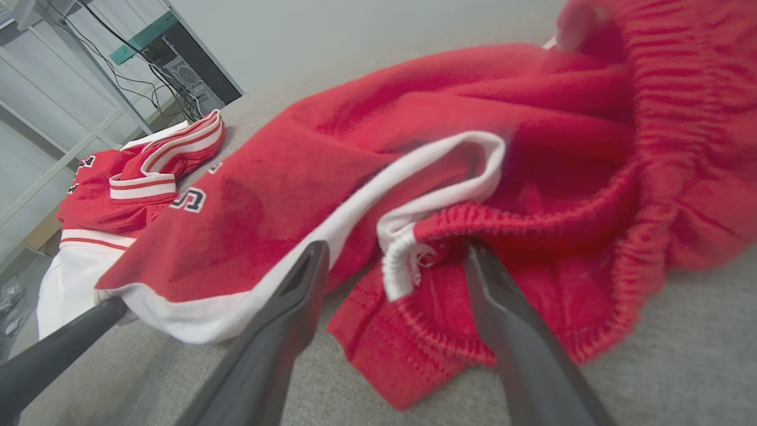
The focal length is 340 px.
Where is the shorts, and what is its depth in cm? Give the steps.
Pixel: (501, 125)
Edges: (428, 56), (585, 361)
Size in pixels = sqrt((585 - 428)**2 + (361 - 56)**2) = 343 px
Real size ~ 9.8 cm
Distance = focal length * real size / size in pixels = 340 * 9.8 / 343 = 9.7 cm
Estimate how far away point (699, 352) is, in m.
0.08
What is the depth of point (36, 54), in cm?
140.8
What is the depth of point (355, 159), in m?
0.10
